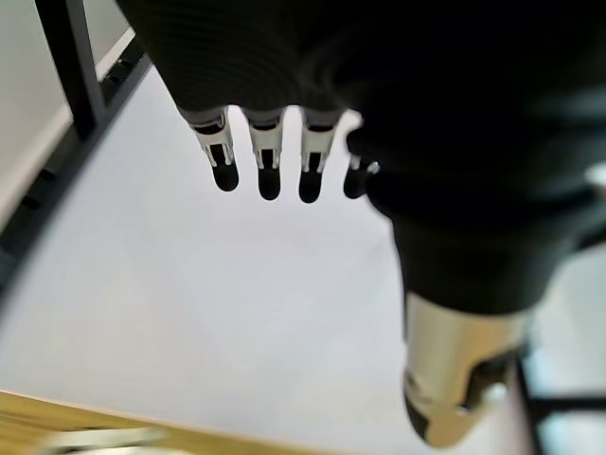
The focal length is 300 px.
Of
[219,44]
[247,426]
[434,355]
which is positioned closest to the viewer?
[219,44]

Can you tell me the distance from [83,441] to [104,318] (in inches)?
3.15

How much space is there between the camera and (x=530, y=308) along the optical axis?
0.258 ft

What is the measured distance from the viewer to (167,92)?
13.25 inches

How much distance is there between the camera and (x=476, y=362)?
9.0cm

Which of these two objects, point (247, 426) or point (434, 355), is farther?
point (247, 426)

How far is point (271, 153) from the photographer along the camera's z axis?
151 mm

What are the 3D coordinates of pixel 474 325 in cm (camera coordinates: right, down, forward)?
(4.4, 2.1, 7.8)

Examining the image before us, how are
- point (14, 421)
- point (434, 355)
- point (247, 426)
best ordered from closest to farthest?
point (434, 355) → point (14, 421) → point (247, 426)

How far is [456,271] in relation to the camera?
68 mm

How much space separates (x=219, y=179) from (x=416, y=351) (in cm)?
15.0

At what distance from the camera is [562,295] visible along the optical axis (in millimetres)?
402

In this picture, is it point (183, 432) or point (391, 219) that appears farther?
point (183, 432)

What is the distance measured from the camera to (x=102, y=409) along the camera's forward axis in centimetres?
17.8

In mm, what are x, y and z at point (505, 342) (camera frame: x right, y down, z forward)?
(57, 28, 85)

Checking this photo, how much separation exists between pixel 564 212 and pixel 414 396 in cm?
9.0

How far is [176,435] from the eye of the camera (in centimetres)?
15.6

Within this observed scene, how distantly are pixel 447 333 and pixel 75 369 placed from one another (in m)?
0.22

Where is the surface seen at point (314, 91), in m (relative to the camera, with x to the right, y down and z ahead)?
(0.001, -0.034, 0.065)

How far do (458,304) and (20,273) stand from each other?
26.6cm

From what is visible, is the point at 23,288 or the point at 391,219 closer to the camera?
the point at 391,219

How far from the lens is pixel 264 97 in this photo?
2.84 inches

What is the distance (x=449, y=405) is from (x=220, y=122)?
0.14 m
